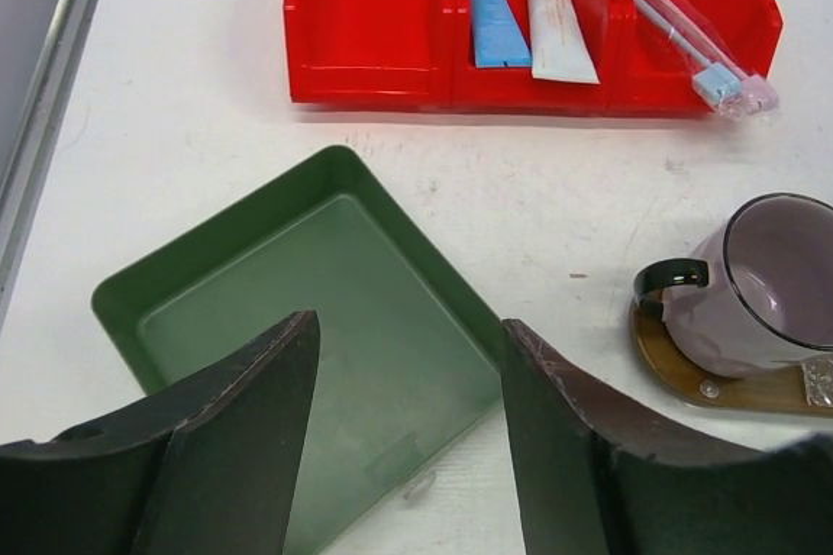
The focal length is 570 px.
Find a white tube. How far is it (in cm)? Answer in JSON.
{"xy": [557, 22], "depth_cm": 44.1}
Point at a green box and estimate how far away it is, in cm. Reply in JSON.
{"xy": [364, 329], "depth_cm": 38.5}
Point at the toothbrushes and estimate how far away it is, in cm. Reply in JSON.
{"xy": [697, 42], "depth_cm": 44.0}
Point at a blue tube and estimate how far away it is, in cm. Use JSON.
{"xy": [496, 13], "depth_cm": 44.8}
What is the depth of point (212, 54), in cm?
47.3
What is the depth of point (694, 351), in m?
0.345
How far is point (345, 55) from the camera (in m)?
0.474
